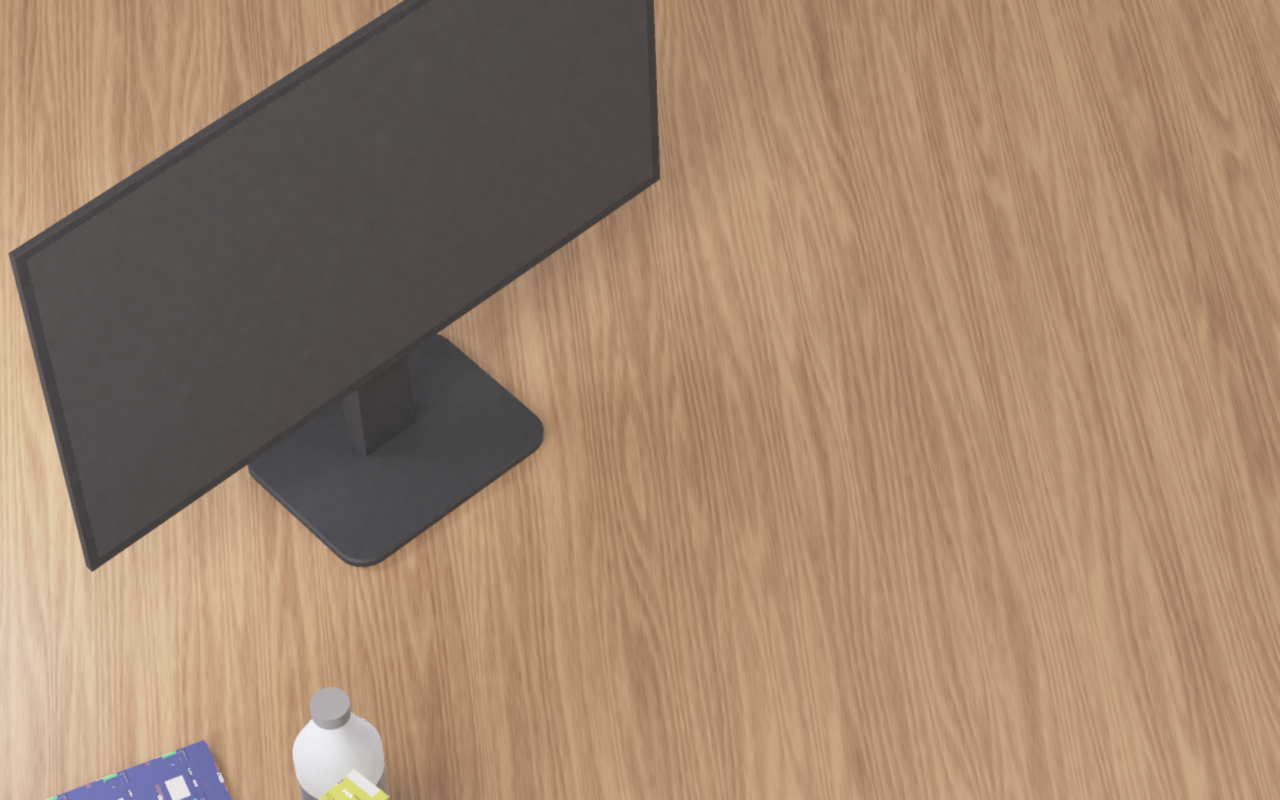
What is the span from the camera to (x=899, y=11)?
3438 mm

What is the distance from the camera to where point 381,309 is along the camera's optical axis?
296.9cm

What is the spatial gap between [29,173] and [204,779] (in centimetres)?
71.0

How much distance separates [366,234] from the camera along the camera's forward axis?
289.2 cm

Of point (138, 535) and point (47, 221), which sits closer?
point (138, 535)

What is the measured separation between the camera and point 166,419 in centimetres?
285.0

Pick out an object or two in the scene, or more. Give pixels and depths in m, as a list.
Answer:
- monitor (336, 272): 2.894 m

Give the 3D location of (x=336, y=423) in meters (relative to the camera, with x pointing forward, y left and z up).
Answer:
(3.128, 0.263, -0.020)

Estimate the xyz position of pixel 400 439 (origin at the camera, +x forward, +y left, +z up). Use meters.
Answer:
(3.115, 0.207, -0.034)

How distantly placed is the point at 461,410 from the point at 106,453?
40.9cm

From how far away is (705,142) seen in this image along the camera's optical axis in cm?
333.8

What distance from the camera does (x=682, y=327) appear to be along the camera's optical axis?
10.493 ft

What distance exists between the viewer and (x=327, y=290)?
2900mm

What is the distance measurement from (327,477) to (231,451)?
0.550ft

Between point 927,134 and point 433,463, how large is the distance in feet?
1.923

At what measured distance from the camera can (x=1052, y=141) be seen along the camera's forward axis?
3.327 m

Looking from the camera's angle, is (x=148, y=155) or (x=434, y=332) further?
(x=148, y=155)

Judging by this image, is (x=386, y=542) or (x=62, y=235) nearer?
(x=62, y=235)
